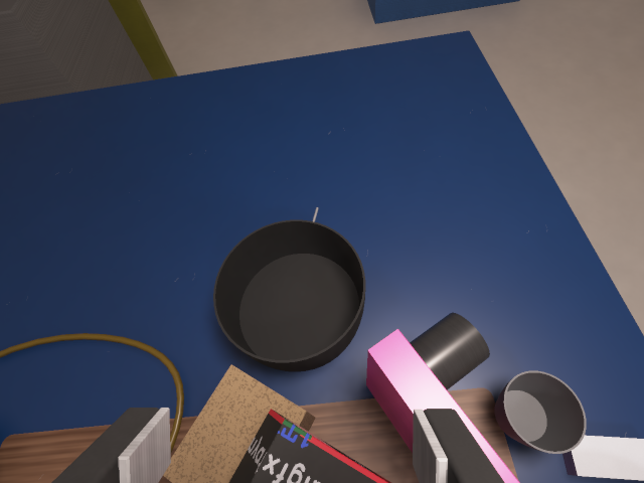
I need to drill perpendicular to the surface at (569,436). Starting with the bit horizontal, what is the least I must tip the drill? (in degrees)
8 degrees
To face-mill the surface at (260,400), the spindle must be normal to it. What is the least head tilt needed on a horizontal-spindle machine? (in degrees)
90 degrees
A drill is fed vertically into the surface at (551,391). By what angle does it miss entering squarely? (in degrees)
81 degrees
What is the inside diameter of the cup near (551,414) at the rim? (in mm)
52 mm
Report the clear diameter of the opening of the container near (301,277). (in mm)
132 mm
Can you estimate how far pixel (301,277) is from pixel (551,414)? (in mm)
250 mm
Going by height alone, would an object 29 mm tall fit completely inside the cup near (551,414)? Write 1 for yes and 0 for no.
1
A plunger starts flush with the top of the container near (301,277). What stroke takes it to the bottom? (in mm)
59 mm
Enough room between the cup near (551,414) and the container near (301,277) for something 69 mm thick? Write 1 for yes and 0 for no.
1
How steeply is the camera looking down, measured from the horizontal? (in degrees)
59 degrees
